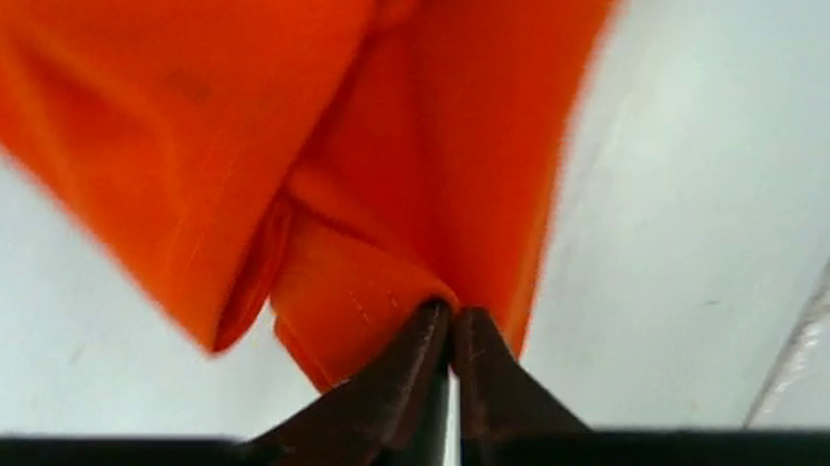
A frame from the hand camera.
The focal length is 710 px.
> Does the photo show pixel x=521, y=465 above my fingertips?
No.
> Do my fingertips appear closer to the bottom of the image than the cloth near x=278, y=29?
Yes.
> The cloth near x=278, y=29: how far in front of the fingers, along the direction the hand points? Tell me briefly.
The cloth is 7.8 cm ahead.
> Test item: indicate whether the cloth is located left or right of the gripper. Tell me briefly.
Pretty sure it's left.
